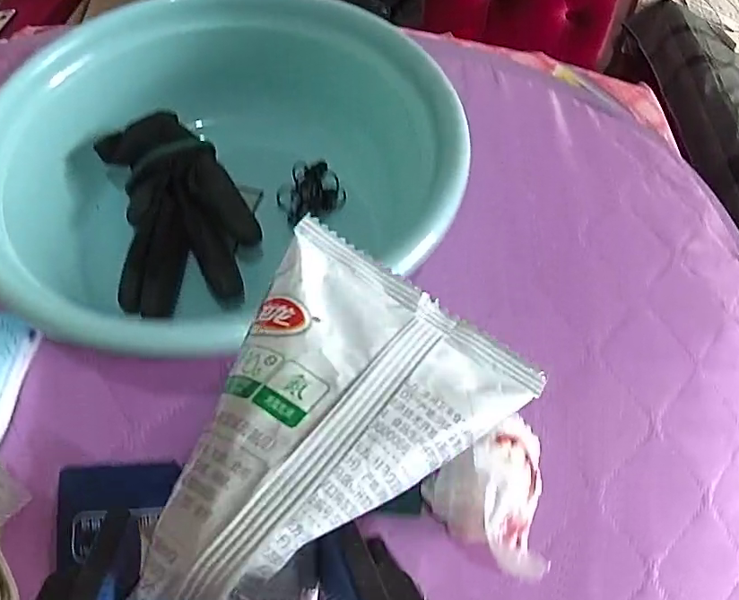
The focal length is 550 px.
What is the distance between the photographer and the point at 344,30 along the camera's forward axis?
326mm

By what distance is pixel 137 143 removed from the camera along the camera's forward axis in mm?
312

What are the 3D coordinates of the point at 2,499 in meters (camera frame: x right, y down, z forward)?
(-0.083, 0.045, 0.099)

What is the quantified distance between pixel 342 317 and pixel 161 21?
313 mm

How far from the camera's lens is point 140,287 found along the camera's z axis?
0.29 meters

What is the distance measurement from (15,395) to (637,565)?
0.36 metres

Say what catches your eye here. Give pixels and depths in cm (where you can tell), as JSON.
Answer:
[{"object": "basin", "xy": [436, 208], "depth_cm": 24.2}, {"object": "long silver-white packet", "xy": [310, 459], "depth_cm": 9.5}, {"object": "navy pouch", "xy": [97, 505]}, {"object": "white crumpled wad", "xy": [489, 486], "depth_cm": 21.4}]

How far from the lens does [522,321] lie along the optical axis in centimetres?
32.5

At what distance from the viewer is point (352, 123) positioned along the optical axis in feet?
1.15

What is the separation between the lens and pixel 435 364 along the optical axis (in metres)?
0.12

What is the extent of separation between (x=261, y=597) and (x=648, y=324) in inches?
12.60

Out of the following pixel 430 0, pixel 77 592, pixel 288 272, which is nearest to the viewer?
pixel 77 592

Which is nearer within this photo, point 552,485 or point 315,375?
point 315,375

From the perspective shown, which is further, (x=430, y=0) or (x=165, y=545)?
(x=430, y=0)

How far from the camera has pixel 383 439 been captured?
0.331 feet

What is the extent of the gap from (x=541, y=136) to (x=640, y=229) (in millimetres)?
104

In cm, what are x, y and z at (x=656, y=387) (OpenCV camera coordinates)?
(18.3, 4.6, 30.9)

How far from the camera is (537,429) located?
29.1cm
